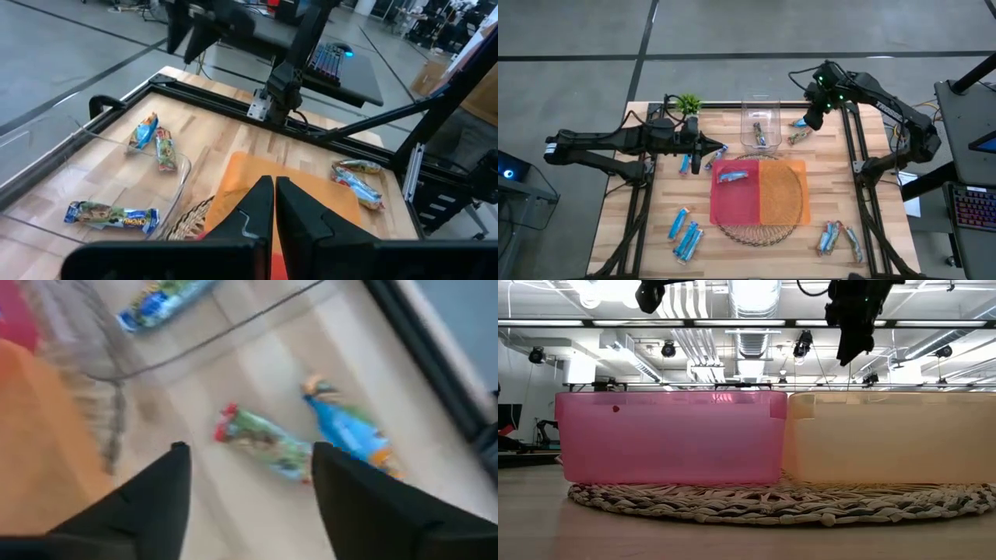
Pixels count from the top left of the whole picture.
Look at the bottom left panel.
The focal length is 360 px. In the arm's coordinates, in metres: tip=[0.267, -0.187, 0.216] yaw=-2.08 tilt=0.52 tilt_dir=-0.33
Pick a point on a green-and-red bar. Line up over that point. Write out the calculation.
Green-and-red bar: pixel (263, 443)
Spot straight below the gripper: (262, 458)
Error right in the image ≈ 0.001 m
Error up in the image ≈ 0.013 m
Image right, in the arm's axes = (cos(yaw), sin(yaw)) = (cos(-2.08), sin(-2.08)) = (-0.487, -0.873)
Image up, in the arm's axes = (-sin(yaw), cos(yaw)) = (0.873, -0.487)
Move = error right · image right + error up · image up = 0.001 · (-0.487, -0.873) + 0.013 · (0.873, -0.487) = (0.011, -0.007) m
New position = tip + move = (0.267, -0.187) + (0.011, -0.007) = (0.278, -0.194) m
Distance to move = √(0.011² + (-0.007)²) = 0.013 m
Lined up to begin with (within 0.02 m)? 0.013 < 0.02, so yes
